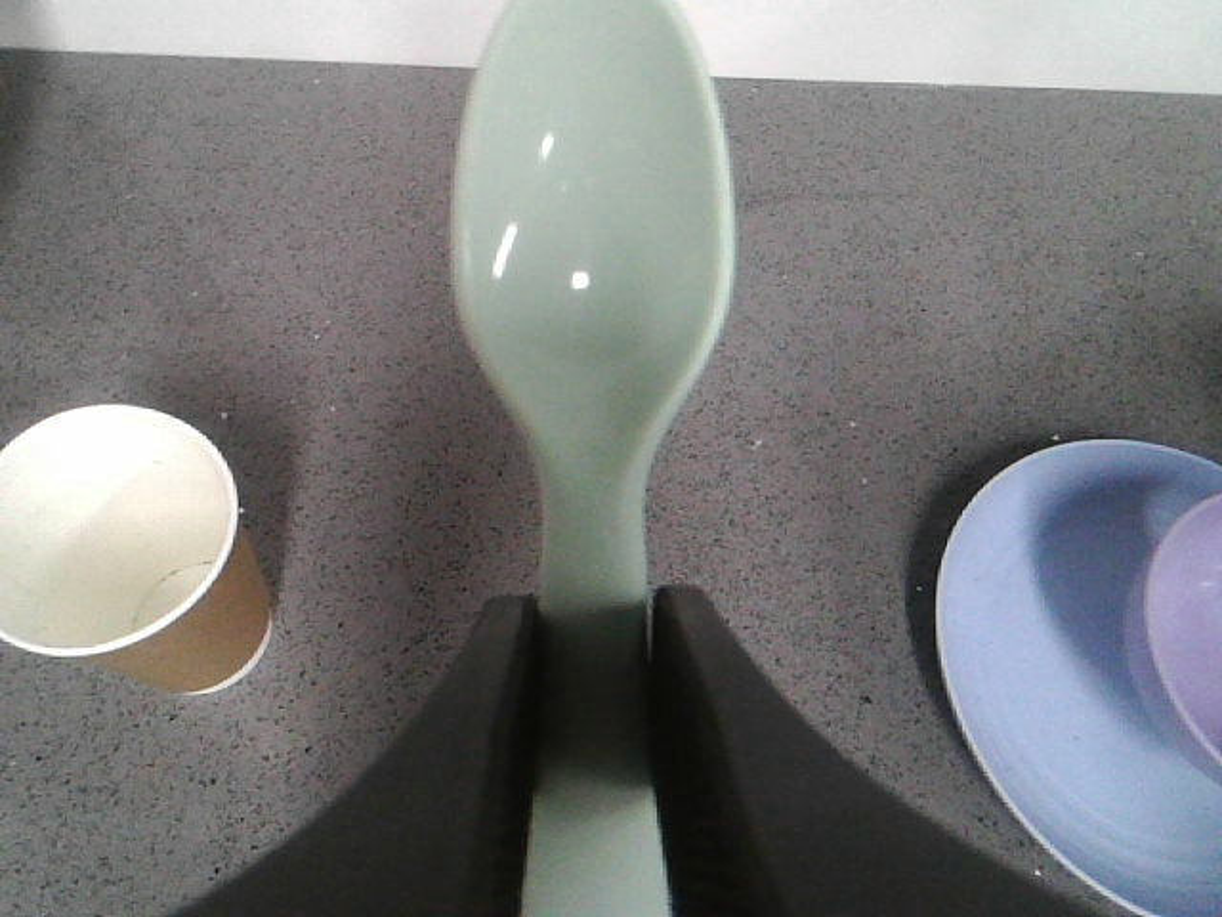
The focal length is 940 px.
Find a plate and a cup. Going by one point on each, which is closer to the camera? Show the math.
Plate: pixel (1051, 549), depth ≈ 46.9 cm
Cup: pixel (128, 568), depth ≈ 40.3 cm
Comparison: 40.3 < 46.9
Answer: cup
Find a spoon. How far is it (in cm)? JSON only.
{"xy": [592, 239], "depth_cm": 13.7}
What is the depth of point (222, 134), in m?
0.571
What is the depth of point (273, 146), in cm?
57.0
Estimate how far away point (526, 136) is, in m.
0.149
